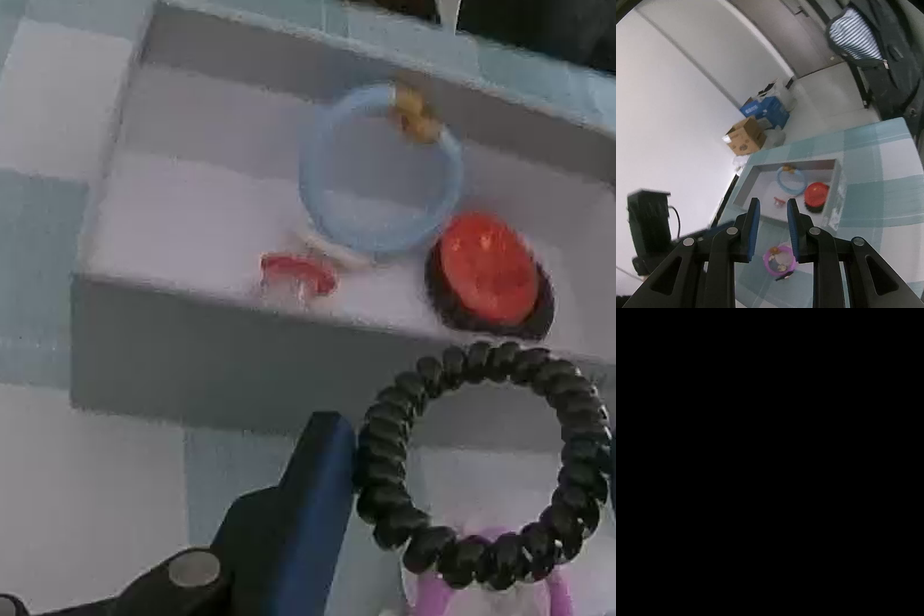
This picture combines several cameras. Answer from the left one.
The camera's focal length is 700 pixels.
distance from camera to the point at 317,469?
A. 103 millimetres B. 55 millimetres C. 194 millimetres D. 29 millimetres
A. 103 millimetres
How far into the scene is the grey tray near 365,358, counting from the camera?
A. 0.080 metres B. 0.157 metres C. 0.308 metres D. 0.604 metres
B. 0.157 metres
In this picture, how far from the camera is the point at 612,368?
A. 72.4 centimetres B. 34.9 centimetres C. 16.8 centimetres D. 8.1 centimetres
C. 16.8 centimetres
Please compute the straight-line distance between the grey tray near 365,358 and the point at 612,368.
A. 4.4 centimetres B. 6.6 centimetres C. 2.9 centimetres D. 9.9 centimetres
B. 6.6 centimetres
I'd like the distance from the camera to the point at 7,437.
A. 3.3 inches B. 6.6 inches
B. 6.6 inches
